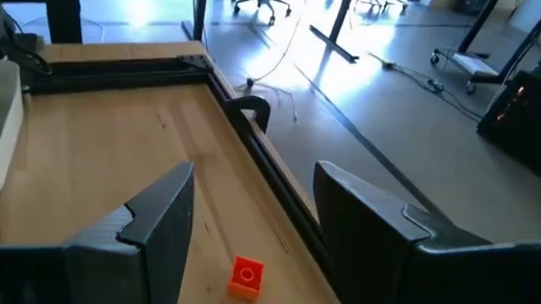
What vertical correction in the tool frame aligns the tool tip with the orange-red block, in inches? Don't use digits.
Down: eight inches
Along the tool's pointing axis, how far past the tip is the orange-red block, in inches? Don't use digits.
Seven inches
